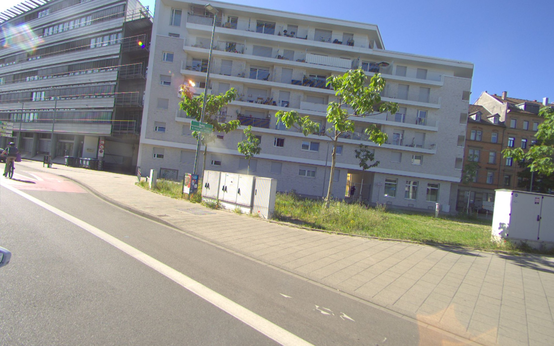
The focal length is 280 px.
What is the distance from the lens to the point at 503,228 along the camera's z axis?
957 centimetres

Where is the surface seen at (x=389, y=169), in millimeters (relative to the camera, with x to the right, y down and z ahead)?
(13846, -1308, 35588)

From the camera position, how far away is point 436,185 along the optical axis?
41.2m

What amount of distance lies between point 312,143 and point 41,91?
141 feet

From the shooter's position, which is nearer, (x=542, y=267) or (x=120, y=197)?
(x=542, y=267)

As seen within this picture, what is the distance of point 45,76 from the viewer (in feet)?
143

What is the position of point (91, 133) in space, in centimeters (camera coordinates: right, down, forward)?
(-2425, -593, 3705)

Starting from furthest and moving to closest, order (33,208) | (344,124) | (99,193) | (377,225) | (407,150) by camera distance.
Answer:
(407,150) > (99,193) > (377,225) > (344,124) > (33,208)

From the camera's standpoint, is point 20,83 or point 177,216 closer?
point 177,216

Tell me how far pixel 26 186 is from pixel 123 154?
33.1m

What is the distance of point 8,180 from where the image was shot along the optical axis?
47.1 ft

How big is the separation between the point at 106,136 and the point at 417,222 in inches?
1438

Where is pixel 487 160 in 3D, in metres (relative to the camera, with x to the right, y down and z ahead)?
(38.38, -3.62, 52.30)

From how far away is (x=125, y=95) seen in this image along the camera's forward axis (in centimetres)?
3732

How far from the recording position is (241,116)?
3459cm

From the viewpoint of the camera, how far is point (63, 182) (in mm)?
17536

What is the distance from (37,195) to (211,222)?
7086mm

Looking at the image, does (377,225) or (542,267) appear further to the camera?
(377,225)

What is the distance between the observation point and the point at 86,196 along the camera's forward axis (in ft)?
39.6

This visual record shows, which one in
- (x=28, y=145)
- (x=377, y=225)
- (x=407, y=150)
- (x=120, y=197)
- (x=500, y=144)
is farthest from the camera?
(x=500, y=144)

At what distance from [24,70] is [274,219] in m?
59.0

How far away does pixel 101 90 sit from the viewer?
120 ft

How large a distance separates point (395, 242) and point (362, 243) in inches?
50.0
